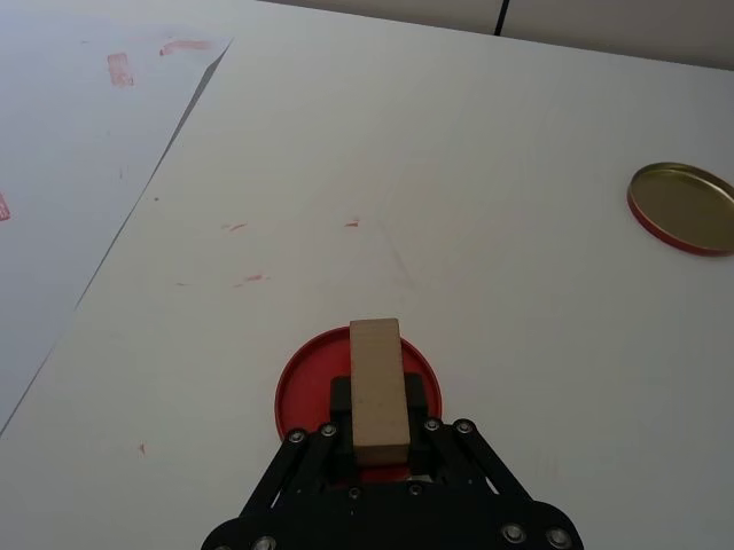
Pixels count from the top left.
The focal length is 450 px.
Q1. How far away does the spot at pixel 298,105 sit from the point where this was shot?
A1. roughly 33.0 cm

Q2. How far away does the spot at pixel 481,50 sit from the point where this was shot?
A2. roughly 38.7 cm

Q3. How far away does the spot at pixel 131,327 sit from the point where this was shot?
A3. roughly 23.8 cm

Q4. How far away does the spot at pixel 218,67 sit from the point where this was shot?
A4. roughly 34.9 cm

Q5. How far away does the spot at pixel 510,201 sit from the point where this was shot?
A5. roughly 29.5 cm

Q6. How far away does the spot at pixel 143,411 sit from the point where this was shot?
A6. roughly 21.7 cm

